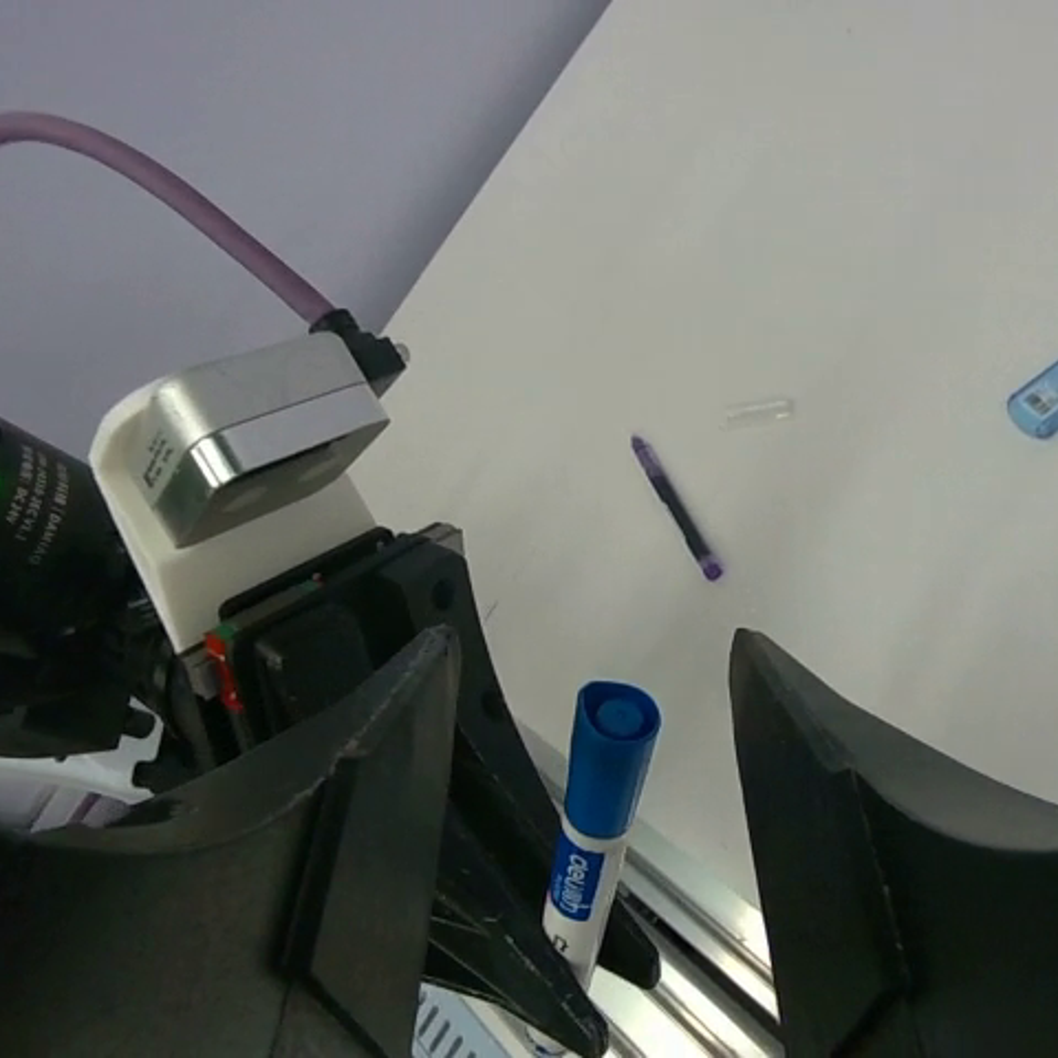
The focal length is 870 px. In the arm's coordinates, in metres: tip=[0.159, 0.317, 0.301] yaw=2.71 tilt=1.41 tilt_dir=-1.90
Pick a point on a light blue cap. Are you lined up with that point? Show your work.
Light blue cap: at (618, 717)
Where the gripper would land, going straight down: (642, 681)
Gap right in the image ≈ -0.005 m
Gap up in the image ≈ -0.007 m
Image right, in the arm's axes = (cos(yaw), sin(yaw)) = (cos(2.71), sin(2.71)) = (-0.908, 0.418)
Image up, in the arm's axes = (-sin(yaw), cos(yaw)) = (-0.418, -0.908)
Move = gap right × image right + gap up × image up = -0.005 × (-0.908, 0.418) + (-0.007) × (-0.418, -0.908) = (0.007, 0.004) m
New position = tip + move = (0.159, 0.317) + (0.007, 0.004) = (0.166, 0.321) m
Distance to move = √(0.007² + 0.004²) = 0.008 m
Lined up (within 0.02 m)? 0.008 < 0.02, so yes
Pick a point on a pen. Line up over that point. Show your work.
Pen: at (710, 563)
Where the gripper would land, going straight down: (642, 681)
Gap right in the image ≈ -0.093 m, ignoring height (the point only appears right of the landing spot because of the viewpoint)
Gap up in the image ≈ 0.164 m
Image right, in the arm's axes = (cos(yaw), sin(yaw)) = (cos(2.71), sin(2.71)) = (-0.908, 0.418)
Image up, in the arm's axes = (-sin(yaw), cos(yaw)) = (-0.418, -0.908)
Move = gap right × image right + gap up × image up = -0.093 × (-0.908, 0.418) + 0.164 × (-0.418, -0.908) = (0.016, -0.188) m
New position = tip + move = (0.159, 0.317) + (0.016, -0.188) = (0.175, 0.129) m
Distance to move = √(0.016² + (-0.188)²) = 0.189 m
Lined up already (within 0.02 m)? 0.189 ≥ 0.02, so no
